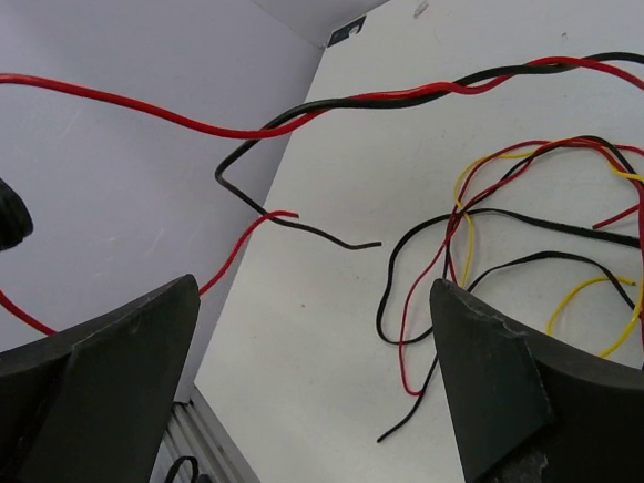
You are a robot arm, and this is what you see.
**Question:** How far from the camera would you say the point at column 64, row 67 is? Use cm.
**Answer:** 66.3 cm.

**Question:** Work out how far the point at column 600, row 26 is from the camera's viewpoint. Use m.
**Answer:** 0.355 m.

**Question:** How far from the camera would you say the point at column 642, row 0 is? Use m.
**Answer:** 0.332 m.

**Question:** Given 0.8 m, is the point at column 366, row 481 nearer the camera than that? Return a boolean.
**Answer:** True

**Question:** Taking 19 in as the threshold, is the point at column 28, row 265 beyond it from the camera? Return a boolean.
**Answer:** True

